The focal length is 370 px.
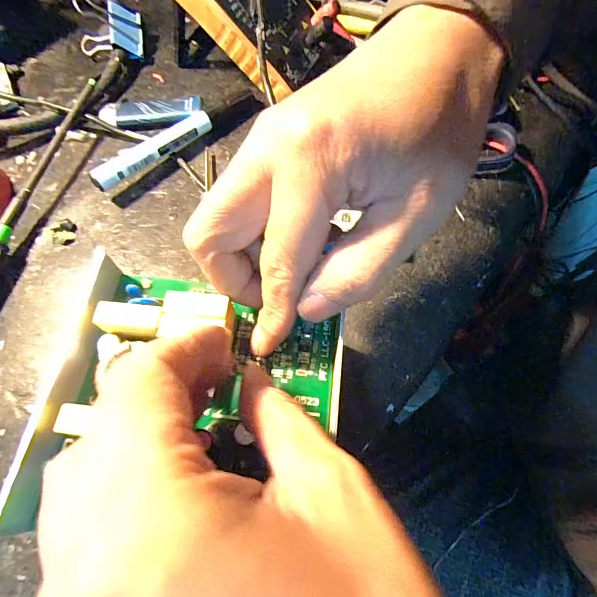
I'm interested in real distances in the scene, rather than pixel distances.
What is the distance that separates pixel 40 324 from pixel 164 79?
23.1 centimetres

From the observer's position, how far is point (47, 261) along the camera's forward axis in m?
0.256

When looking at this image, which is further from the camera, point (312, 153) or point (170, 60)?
point (170, 60)

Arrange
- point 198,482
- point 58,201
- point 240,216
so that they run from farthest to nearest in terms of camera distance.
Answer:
point 58,201 → point 240,216 → point 198,482

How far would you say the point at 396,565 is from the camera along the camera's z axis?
0.075 meters

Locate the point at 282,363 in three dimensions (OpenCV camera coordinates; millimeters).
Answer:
(-7, 28, 162)

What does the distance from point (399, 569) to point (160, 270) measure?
22.0cm

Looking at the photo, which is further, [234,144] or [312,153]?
[234,144]

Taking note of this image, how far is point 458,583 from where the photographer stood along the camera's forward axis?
9.97 inches

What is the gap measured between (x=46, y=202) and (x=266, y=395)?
258 mm

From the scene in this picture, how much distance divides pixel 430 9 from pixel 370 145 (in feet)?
0.207

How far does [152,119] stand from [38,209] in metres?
0.109

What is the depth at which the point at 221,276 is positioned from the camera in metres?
0.147

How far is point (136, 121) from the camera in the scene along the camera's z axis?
0.298m

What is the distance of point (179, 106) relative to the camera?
0.986ft

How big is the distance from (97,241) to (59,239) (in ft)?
0.089

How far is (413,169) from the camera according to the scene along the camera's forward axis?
0.385 feet

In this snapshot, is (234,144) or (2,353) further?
(234,144)

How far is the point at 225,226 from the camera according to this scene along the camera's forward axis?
13.5 cm

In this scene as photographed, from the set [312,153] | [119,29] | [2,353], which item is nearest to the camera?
[312,153]

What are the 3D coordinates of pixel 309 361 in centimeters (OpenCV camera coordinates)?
(0.5, 2.8, 16.3)

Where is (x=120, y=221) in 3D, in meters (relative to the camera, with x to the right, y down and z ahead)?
(-0.128, -0.055, 0.269)

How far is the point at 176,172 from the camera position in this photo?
0.933 feet
